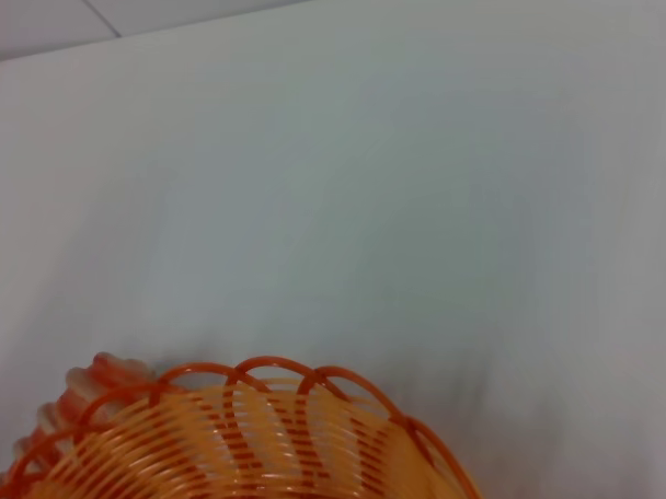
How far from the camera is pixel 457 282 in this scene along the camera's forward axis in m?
0.273

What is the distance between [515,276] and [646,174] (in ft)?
0.206

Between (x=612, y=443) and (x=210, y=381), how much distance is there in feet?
0.571

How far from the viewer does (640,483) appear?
205 mm

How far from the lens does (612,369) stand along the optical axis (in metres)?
0.226

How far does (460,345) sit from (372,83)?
0.166 m

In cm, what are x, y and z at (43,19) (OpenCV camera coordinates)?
(-22.7, -18.1, 53.0)

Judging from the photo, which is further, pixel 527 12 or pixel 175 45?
pixel 175 45

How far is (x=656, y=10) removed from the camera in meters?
0.293

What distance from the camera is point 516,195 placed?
28.0cm

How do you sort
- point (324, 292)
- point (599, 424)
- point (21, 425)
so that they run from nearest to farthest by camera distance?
point (599, 424)
point (324, 292)
point (21, 425)

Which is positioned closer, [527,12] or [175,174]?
[527,12]

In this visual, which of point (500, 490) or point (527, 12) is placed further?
point (527, 12)

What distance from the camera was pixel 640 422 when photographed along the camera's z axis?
21.4 centimetres

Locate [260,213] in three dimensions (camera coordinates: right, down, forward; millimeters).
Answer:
(-39, -19, 353)

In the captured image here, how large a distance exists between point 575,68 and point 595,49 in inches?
0.47

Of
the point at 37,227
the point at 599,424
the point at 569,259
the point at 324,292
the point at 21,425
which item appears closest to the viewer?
the point at 599,424

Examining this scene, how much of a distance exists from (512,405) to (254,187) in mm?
190

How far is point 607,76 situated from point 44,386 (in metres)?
0.324

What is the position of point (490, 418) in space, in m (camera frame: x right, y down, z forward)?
(0.056, 0.061, 0.238)

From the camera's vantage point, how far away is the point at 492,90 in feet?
1.040

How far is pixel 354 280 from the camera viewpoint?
0.982 ft

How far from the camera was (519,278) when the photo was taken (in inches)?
10.24
